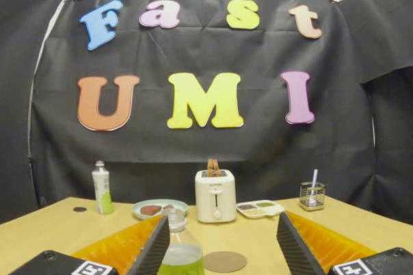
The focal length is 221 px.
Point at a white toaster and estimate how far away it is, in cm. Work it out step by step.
Position in the image: (215, 195)
Opposite edges: (196, 197), (235, 195)
Size in the image = sqrt((235 - 196)^2 + (197 - 195)^2) = 39 px
Real size ≈ 11.6 cm
Distance = focal length * real size / size in the image = 221 * 11.6 / 39 = 65.7 cm
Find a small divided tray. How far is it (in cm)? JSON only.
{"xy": [260, 208], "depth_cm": 69.3}
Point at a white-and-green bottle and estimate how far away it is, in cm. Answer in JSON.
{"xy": [102, 188], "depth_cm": 60.5}
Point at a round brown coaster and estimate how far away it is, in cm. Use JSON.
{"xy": [225, 261], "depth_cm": 36.5}
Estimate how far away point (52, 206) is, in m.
0.57
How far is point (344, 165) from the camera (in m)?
0.98
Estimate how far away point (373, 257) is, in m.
0.06
